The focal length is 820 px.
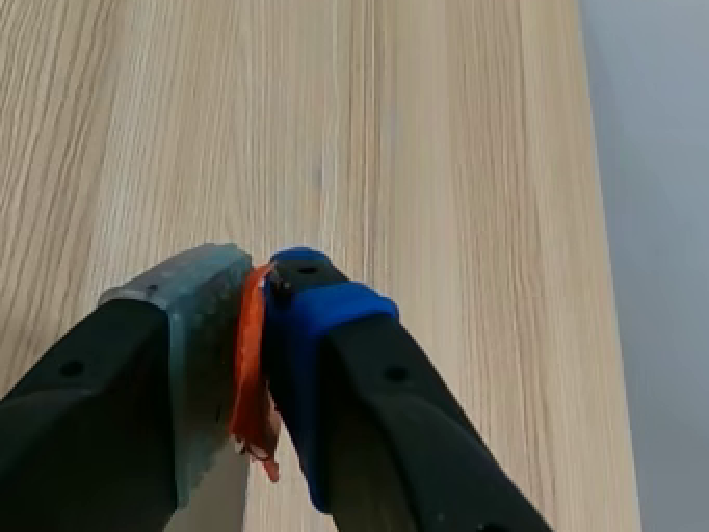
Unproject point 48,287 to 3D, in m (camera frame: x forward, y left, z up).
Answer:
(0.432, 0.164, -0.012)

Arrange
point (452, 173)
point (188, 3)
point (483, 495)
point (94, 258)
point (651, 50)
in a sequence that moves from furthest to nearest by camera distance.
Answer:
point (651, 50), point (452, 173), point (188, 3), point (94, 258), point (483, 495)

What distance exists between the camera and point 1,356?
1.341ft

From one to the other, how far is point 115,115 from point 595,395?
38.7 centimetres

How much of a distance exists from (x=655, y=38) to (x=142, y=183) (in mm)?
534

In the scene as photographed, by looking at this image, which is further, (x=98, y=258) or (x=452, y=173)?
(x=452, y=173)

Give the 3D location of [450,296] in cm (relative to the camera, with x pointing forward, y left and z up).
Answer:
(56.2, -6.5, -2.1)

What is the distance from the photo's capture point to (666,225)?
2.968 ft

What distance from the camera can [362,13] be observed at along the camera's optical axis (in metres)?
0.613

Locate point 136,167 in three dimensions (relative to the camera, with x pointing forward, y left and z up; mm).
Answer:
(480, 130, 59)

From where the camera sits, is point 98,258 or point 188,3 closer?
point 98,258

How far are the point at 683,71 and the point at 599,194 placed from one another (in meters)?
0.200

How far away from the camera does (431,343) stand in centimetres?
54.2

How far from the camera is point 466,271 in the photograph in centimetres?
57.8

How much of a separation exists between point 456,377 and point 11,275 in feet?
0.929

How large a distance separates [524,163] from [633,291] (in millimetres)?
420

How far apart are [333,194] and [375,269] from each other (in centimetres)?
5.7

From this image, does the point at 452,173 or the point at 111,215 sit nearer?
the point at 111,215

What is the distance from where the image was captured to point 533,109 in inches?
26.41

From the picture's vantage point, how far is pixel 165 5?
528 mm

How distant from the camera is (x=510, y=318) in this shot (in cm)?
58.3

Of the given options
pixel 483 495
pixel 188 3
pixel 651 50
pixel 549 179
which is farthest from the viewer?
pixel 651 50

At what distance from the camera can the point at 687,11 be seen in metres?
0.742
